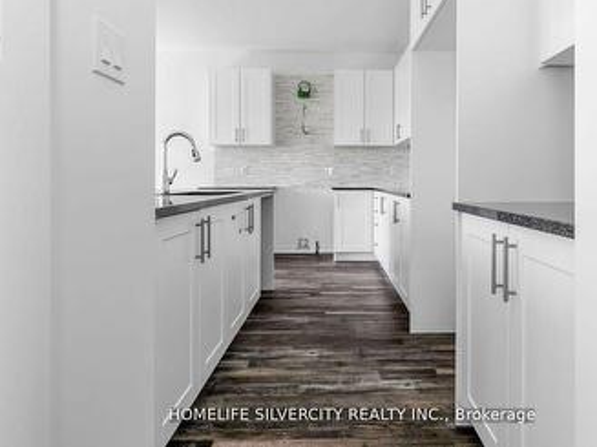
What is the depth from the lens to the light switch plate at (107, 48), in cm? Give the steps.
Edge pixels: (97, 18), (123, 86)
Real size across the line of sight ~ 14.4 cm
Apparent size = sqrt((123 - 97)**2 + (86 - 18)**2) = 73 px
Focal length ~ 500 px
Distance from the camera = focal length * real size / apparent size = 500 * 14.4 / 73 = 98.6 cm
